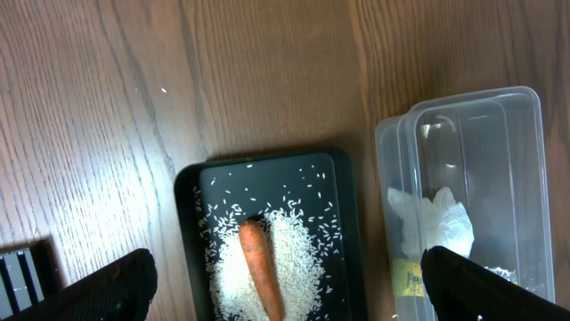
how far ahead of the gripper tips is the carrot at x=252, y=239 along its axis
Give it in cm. 17.7 centimeters
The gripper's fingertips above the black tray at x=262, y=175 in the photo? no
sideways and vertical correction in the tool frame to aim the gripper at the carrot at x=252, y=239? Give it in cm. left 3.7 centimeters and down 14.5 centimeters
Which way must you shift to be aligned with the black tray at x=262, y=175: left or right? left
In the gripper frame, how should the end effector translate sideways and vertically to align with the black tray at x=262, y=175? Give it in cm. left 2.8 centimeters and down 9.1 centimeters
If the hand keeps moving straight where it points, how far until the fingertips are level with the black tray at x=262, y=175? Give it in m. 0.225 meters
